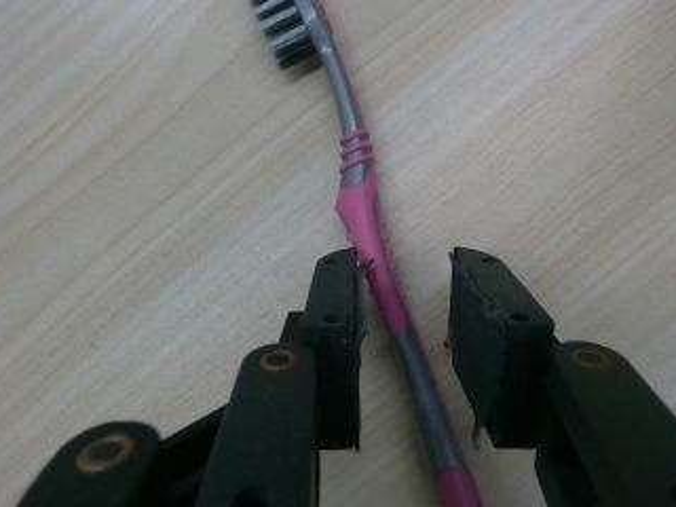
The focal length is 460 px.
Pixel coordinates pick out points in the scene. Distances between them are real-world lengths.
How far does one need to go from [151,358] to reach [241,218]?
0.146 feet

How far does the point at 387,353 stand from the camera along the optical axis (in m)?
0.11

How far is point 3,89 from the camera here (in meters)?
0.15

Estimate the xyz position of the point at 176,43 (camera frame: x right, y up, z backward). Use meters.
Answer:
(-0.047, 0.062, -0.138)

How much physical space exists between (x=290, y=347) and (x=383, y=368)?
0.156 feet

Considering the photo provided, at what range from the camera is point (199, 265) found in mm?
127

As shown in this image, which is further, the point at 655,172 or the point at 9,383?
the point at 9,383

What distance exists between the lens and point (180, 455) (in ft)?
0.21

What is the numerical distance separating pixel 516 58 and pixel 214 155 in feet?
0.28

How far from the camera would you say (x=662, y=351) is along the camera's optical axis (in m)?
0.10

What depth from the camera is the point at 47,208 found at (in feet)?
0.46

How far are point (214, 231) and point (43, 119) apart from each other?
6.7 cm

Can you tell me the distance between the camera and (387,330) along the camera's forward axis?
0.11 meters

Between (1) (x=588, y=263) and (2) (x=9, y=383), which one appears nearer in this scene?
(1) (x=588, y=263)

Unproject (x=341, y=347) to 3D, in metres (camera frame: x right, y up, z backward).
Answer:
(0.001, -0.015, -0.071)

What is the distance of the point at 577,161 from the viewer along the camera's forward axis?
11.1cm

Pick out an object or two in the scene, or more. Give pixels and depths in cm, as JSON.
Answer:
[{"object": "toothbrush", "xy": [377, 243], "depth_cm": 11.4}, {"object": "wooden table", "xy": [639, 159], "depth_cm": 10.8}]

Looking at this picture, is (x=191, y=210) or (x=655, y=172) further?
(x=191, y=210)
